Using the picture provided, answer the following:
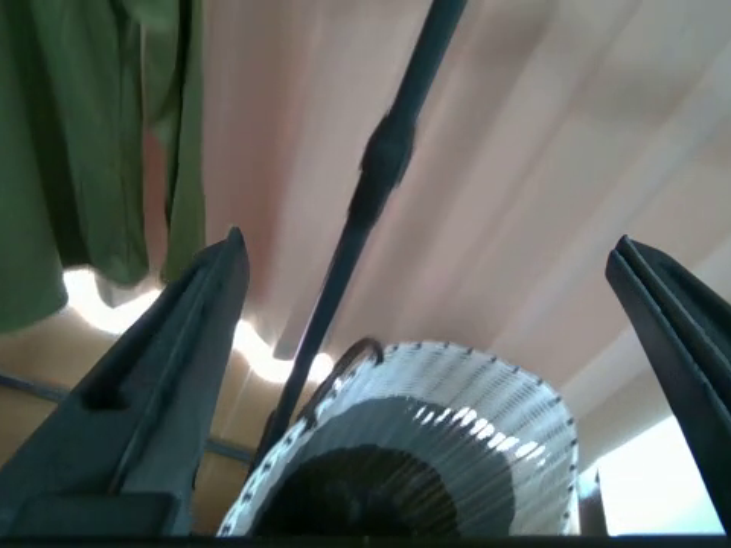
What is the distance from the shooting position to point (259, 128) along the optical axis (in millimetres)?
659

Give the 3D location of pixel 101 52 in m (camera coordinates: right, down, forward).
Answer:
(-0.233, -0.196, 0.449)

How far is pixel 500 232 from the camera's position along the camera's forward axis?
741 mm

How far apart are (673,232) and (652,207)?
63mm

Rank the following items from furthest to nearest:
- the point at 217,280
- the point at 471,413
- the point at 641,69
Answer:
the point at 471,413 → the point at 641,69 → the point at 217,280

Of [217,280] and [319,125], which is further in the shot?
[319,125]

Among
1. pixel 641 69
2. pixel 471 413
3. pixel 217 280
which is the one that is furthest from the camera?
pixel 471 413

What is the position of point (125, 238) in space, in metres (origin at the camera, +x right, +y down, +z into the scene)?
(-0.285, -0.043, 0.608)

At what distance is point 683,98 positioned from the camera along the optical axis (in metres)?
0.54

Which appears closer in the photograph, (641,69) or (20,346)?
(641,69)

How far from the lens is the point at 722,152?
58.9cm

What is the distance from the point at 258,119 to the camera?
0.65 m

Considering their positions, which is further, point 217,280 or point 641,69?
point 641,69

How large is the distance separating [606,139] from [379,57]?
0.30 metres

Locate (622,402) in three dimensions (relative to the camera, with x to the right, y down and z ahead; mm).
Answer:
(492, 247, 913)

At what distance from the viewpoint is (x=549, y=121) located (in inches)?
23.33

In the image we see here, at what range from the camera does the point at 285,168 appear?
2.310 ft

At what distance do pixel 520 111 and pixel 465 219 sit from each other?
188mm

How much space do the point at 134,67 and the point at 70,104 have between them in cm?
7.4

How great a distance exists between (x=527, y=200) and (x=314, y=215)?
1.039ft

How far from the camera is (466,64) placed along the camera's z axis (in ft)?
1.81

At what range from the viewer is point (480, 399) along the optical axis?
2.340 ft

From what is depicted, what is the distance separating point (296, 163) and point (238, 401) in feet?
1.66
